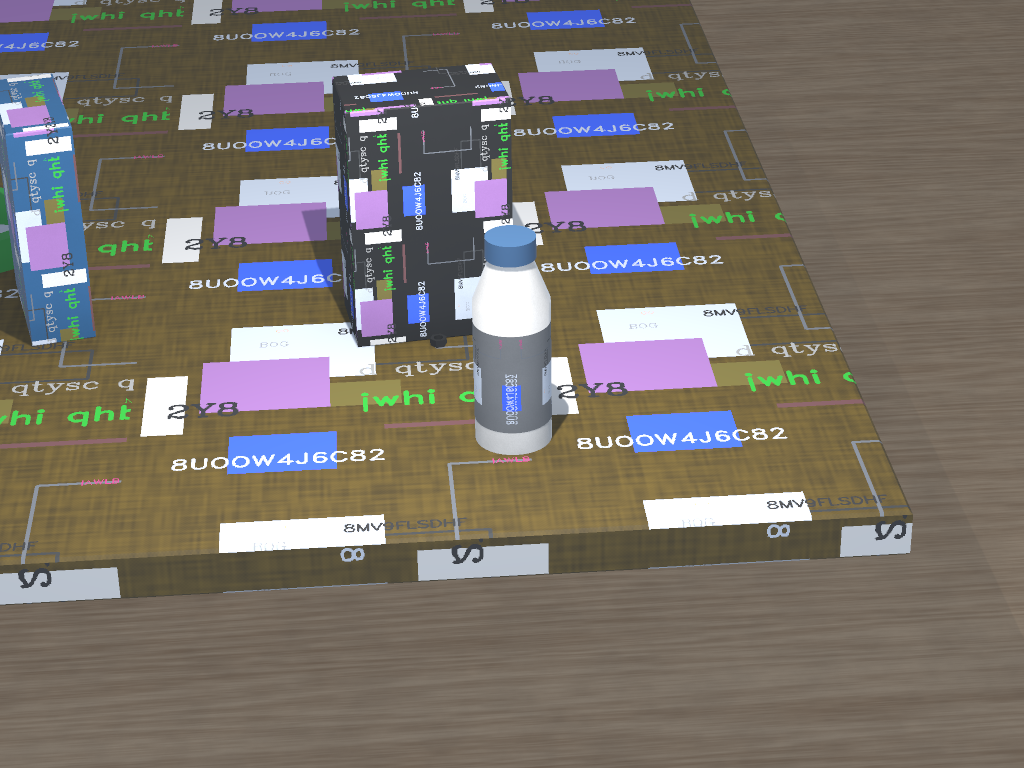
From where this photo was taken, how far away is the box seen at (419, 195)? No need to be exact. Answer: 146 cm.
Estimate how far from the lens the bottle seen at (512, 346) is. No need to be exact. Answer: 135 cm.
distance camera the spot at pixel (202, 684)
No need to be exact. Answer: 264 cm.
